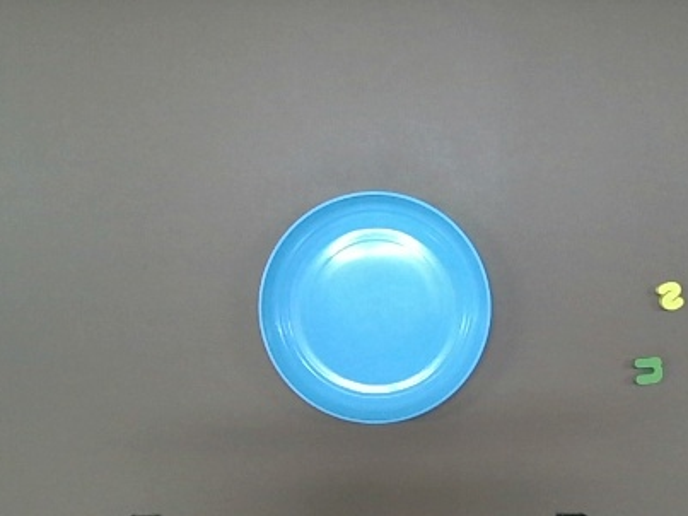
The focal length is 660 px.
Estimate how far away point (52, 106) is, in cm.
58.8
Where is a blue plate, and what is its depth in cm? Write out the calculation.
Position in the image: (373, 303)
Edge pixels: (260, 307), (490, 307)
Size in the image = 490 − 260 = 230 px
Actual size ≈ 19.7 cm
Depth = focal length × actual size ÷ size in the image = 660 × 19.7 ÷ 230 = 56.5 cm
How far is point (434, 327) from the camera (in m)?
0.580
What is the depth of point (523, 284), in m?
0.586
